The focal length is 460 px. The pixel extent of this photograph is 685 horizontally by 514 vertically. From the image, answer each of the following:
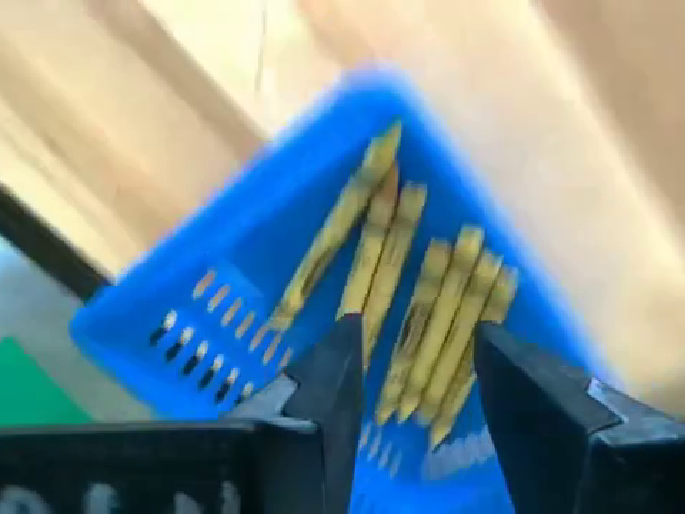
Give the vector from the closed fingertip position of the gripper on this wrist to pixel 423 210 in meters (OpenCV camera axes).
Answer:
(0.006, -0.034, 0.047)

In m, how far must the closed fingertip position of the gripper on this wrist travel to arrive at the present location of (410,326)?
0.065

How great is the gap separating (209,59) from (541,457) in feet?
0.467

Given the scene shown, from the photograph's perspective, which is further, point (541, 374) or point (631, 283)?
point (631, 283)

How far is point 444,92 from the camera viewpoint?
5.45 inches

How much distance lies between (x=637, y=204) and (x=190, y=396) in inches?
6.36

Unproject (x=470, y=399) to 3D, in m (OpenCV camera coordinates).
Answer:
(0.053, 0.059, 0.187)

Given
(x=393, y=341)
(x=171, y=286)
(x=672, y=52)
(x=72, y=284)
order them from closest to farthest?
(x=672, y=52), (x=171, y=286), (x=393, y=341), (x=72, y=284)

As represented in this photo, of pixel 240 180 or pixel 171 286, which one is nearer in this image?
pixel 240 180

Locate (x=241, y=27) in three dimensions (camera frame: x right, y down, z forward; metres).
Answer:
(-0.030, -0.069, 0.142)

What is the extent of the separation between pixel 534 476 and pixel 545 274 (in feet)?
0.337

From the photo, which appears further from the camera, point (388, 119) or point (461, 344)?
point (461, 344)

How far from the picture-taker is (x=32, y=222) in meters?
0.194

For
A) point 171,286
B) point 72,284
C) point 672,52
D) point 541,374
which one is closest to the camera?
point 541,374

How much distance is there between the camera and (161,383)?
15.5cm

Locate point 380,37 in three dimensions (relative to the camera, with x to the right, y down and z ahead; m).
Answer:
(0.011, -0.064, 0.135)

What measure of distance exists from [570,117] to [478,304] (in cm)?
6.9

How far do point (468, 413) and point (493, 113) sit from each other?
0.398 feet

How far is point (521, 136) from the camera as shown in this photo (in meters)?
0.140

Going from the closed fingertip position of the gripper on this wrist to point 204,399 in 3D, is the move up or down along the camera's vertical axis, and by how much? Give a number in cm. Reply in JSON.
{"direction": "down", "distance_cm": 3.0}

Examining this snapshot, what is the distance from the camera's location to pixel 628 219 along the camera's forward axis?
0.476 ft

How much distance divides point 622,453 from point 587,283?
124 millimetres

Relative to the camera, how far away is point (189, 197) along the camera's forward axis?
17.5 centimetres

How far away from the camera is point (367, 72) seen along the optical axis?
141mm

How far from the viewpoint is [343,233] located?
160 millimetres

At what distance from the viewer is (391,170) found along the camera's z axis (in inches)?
5.82

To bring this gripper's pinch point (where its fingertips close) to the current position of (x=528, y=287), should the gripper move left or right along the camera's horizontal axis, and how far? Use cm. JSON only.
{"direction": "right", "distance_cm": 4.7}
